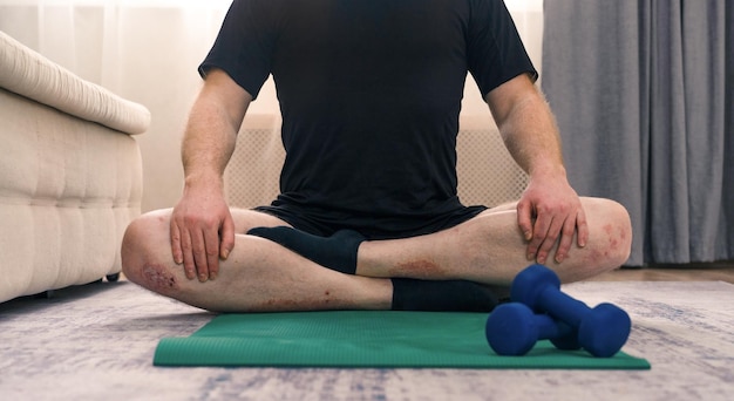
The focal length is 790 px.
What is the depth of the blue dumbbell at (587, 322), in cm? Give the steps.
Opposite edges: (518, 273), (624, 344)
True size: about 14.3 cm
Apparent size = sqrt((624 - 518)^2 + (344 - 273)^2) = 128 px
Depth = focal length * true size / apparent size = 790 * 14.3 / 128 = 88.3 cm
